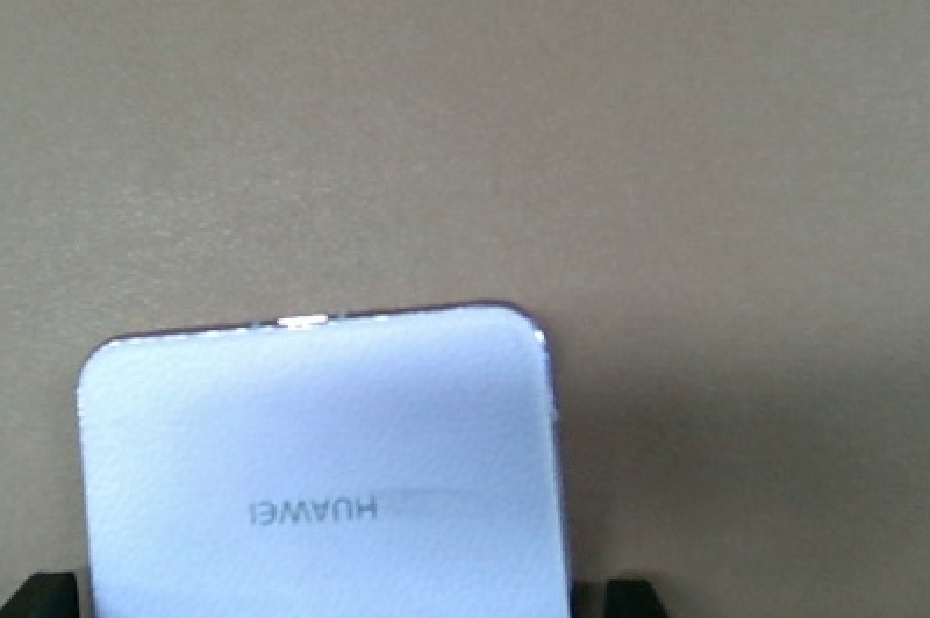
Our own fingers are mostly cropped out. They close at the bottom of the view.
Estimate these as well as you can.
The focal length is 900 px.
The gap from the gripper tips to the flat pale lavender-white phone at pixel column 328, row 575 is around three centimetres.
